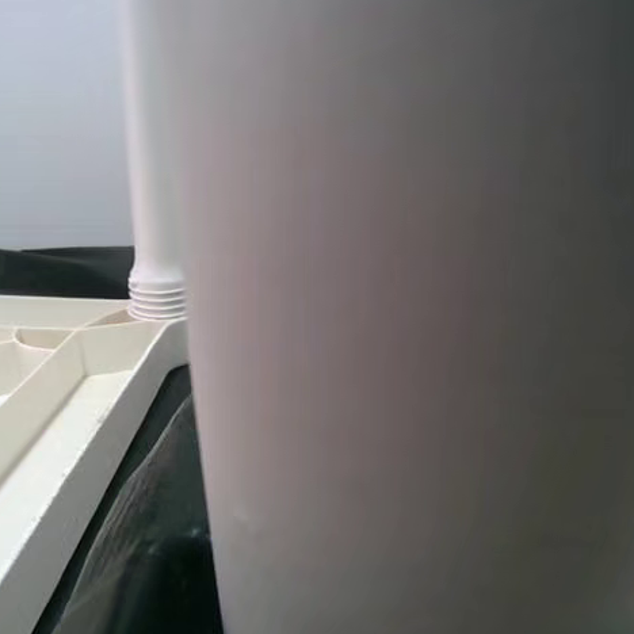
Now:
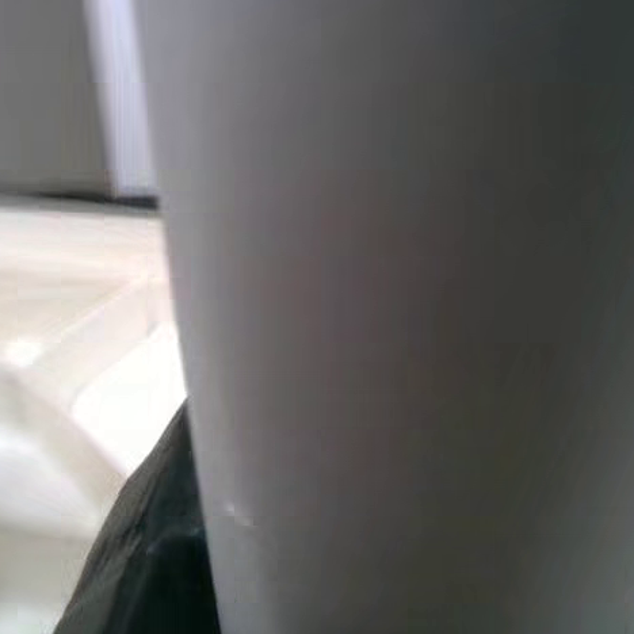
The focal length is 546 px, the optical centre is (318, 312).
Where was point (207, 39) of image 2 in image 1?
out of view
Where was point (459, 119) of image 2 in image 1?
out of view
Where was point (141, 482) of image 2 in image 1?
on the gripper
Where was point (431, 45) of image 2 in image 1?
out of view
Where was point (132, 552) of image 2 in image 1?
on the gripper
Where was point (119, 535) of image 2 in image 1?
on the gripper
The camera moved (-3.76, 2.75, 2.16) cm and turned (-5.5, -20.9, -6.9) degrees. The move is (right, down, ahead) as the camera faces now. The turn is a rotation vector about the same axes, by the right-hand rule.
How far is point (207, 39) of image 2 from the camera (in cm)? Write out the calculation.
Match in image 1: out of view, so can't triangulate
Depth by eye ≈ 4.5 cm
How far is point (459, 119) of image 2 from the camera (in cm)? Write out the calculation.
Match in image 1: out of view, so can't triangulate
Depth by eye ≈ 4.3 cm
